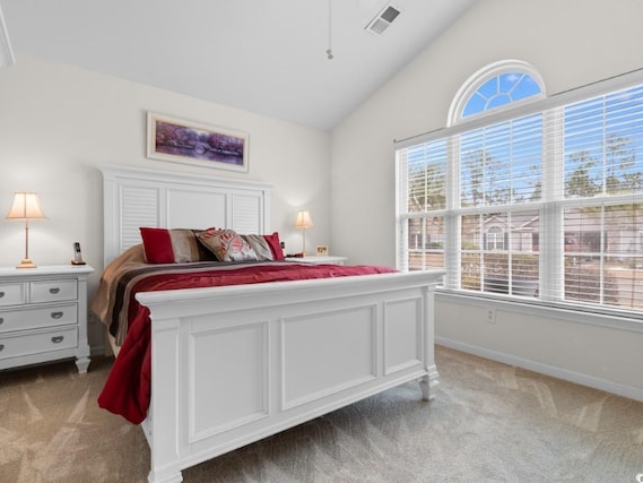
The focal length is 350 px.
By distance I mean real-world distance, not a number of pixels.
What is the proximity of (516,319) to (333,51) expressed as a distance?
285 centimetres

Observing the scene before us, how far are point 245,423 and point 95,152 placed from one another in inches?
109

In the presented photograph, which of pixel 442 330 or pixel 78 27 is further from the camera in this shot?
pixel 442 330

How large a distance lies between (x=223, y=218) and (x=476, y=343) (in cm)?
273

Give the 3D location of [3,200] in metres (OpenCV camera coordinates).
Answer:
(-2.45, -0.31, 2.64)

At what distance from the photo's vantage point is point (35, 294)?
2.40 meters

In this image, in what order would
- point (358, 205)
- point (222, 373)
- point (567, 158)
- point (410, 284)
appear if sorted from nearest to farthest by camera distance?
1. point (222, 373)
2. point (410, 284)
3. point (567, 158)
4. point (358, 205)

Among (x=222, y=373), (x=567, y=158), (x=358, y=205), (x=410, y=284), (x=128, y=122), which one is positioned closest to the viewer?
(x=222, y=373)

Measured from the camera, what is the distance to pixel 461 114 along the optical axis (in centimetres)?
324

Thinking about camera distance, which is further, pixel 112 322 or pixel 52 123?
pixel 52 123

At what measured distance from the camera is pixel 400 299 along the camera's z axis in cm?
203

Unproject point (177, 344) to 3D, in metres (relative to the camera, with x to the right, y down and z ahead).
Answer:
(-0.53, 0.38, 1.27)

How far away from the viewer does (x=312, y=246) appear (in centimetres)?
453

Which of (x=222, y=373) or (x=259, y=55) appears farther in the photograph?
(x=259, y=55)

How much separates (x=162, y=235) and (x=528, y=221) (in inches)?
117

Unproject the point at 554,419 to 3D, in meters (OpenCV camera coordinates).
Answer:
(1.30, 0.99, 1.97)

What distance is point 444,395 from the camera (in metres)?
2.25

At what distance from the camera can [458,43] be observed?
10.5 ft

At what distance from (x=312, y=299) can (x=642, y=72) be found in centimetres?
248

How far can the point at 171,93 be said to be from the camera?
3400 mm

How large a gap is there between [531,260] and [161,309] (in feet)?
8.94

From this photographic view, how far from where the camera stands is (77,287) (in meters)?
2.57

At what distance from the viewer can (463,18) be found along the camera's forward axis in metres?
3.16
